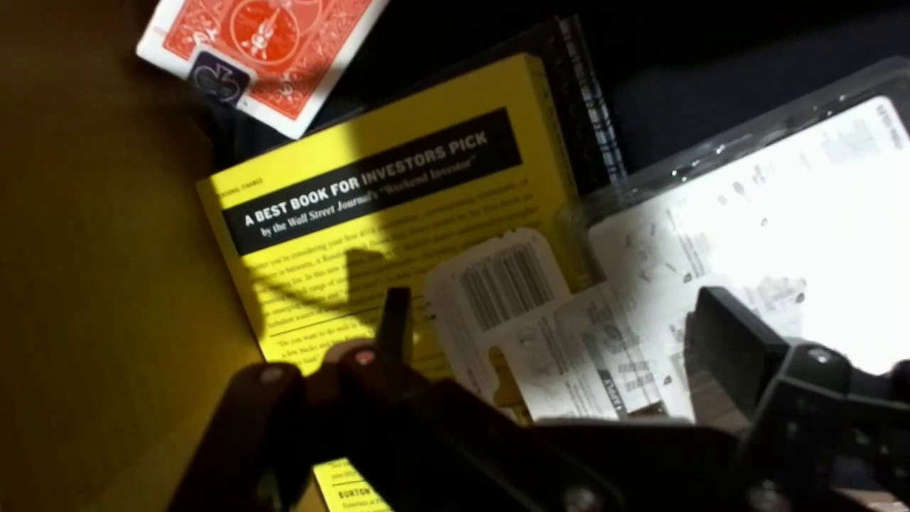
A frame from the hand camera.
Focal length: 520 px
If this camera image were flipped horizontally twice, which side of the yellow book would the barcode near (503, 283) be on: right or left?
right

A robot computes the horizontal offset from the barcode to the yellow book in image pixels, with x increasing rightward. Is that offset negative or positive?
negative

